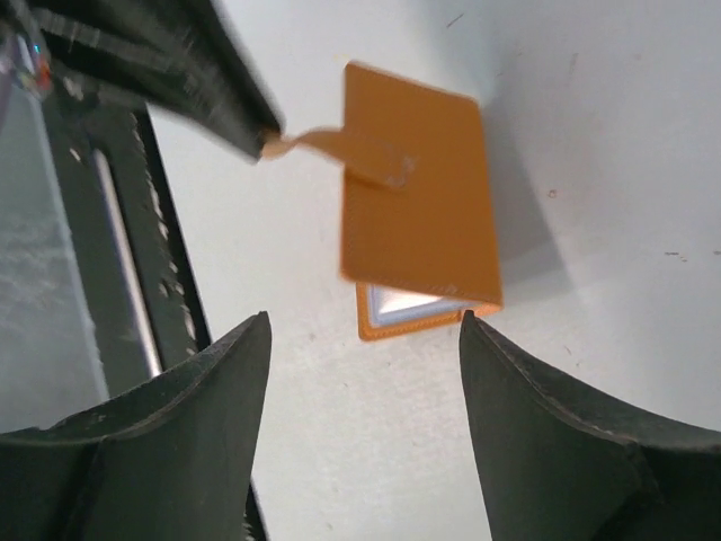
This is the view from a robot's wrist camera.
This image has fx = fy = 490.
The actual distance between pixel <234, 400> and pixel <249, 134> is close to 9.3 centimetres.
The actual distance between pixel <185, 347> and pixel <376, 406> is close to 16.4 centimetres.
The actual distance between pixel <169, 227> and pixel <362, 484> is close to 23.2 centimetres.
Comparing pixel <169, 227> with pixel <571, 223>, the nearer to the camera is pixel <571, 223>.
Pixel <234, 400> lies at roughly 10.9 centimetres from the camera.
